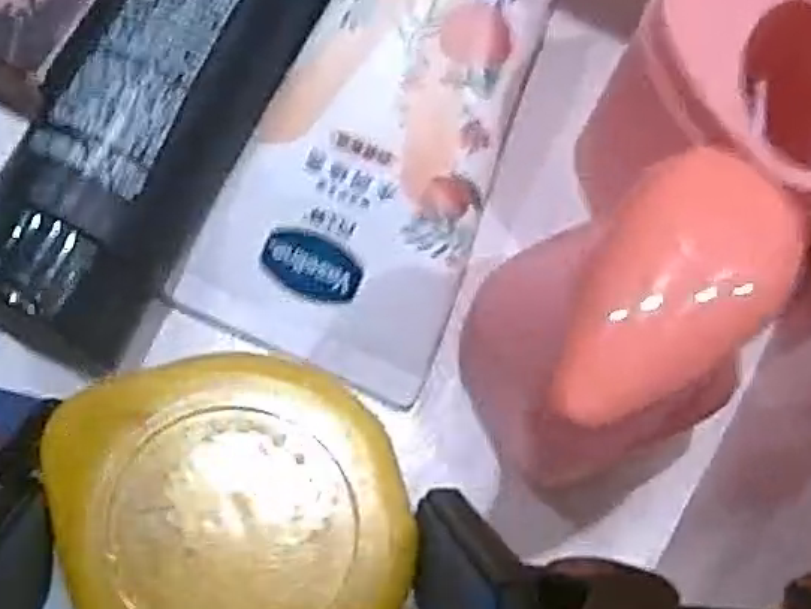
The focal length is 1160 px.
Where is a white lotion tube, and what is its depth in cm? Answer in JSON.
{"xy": [392, 121], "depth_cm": 23.4}
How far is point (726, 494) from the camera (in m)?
0.206
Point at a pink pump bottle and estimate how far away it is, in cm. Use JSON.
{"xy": [647, 316], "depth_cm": 14.0}
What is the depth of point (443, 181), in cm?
23.3
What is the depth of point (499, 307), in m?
0.204
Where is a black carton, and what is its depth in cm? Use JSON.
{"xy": [168, 77], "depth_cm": 22.8}
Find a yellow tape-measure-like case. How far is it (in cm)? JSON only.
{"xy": [243, 510], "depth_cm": 14.5}
